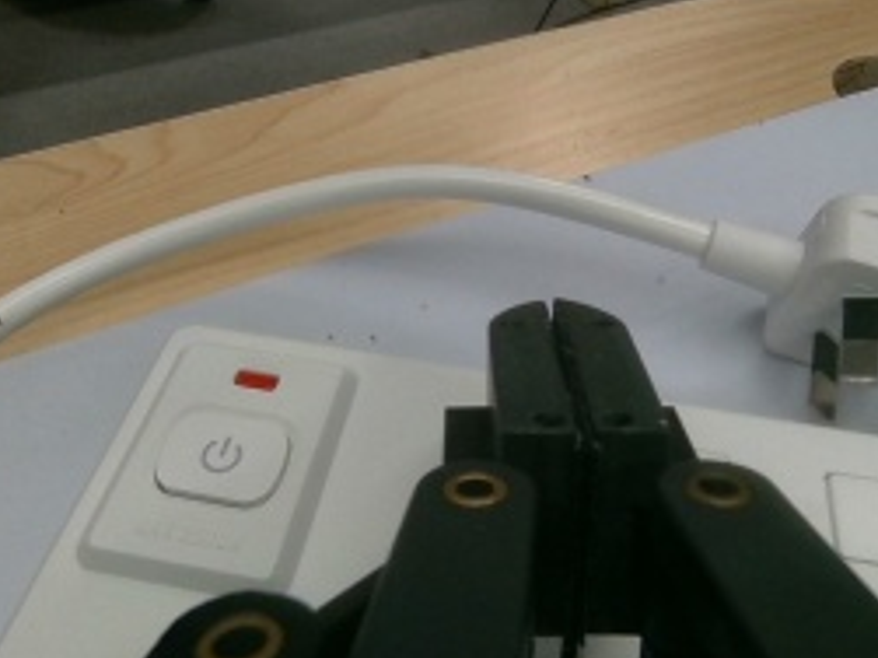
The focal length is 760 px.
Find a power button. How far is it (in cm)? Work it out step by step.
Position in the image: (222, 456)
Endpoints: (161, 445), (284, 468)
Size in the image = √((284 - 161)² + (468 - 445)²) = 125 px
Actual size ≈ 1.8 cm
Depth = focal length × actual size / size in the image = 760 × 1.8 / 125 = 10.9 cm
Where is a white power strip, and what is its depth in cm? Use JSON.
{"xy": [278, 439], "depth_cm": 11.1}
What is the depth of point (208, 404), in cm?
11.5
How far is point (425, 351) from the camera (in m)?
0.158
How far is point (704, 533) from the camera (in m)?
0.063
